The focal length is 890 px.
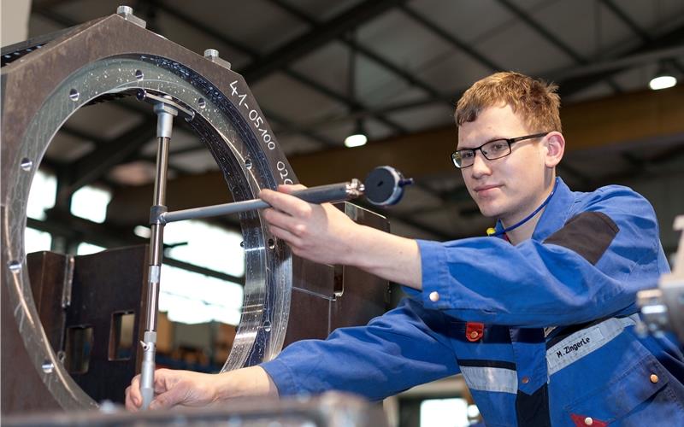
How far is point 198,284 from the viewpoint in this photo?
9.38 m

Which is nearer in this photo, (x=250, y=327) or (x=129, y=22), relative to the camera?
(x=129, y=22)

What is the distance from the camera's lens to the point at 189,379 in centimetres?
137

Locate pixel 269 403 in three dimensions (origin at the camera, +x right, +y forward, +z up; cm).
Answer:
(-5, 66, -14)

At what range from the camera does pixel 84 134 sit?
7848 mm

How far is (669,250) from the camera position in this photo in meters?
9.83

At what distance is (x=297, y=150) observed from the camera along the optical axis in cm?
844

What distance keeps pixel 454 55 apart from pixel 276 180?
615cm

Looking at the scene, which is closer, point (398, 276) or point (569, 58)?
point (398, 276)

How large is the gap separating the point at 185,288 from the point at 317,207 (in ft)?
26.8

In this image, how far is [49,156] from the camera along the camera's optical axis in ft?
26.2

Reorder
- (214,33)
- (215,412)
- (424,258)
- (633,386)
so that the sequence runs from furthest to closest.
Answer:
(214,33) → (633,386) → (424,258) → (215,412)

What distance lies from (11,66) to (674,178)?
9528 mm

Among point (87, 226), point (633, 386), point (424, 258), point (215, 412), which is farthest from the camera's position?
point (87, 226)

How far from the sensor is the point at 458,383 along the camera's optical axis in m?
9.85

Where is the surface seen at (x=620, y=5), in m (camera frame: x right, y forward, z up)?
(2.29, 7.31, 1.71)

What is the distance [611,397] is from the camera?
1454 mm

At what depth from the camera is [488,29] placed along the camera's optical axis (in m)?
7.21

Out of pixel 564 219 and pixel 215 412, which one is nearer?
pixel 215 412

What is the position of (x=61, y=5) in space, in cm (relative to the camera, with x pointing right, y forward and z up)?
(-197, 627, 147)

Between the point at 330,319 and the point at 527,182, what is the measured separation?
442 mm

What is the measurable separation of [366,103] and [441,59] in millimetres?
841

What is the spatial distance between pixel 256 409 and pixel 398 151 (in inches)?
232
